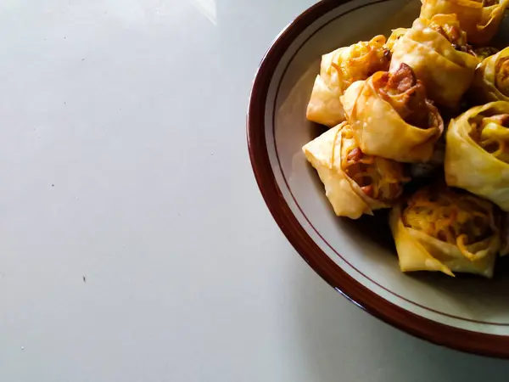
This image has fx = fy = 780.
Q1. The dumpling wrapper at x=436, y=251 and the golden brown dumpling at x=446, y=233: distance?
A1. A straight line from the dumpling wrapper at x=436, y=251 to the golden brown dumpling at x=446, y=233 would be 0.9 cm long.

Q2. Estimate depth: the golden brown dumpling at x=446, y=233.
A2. Measured from the camera, the golden brown dumpling at x=446, y=233 is 31.3 cm away.

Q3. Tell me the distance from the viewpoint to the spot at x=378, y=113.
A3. Along the camera's viewing axis, the spot at x=378, y=113 is 31.0 cm out.

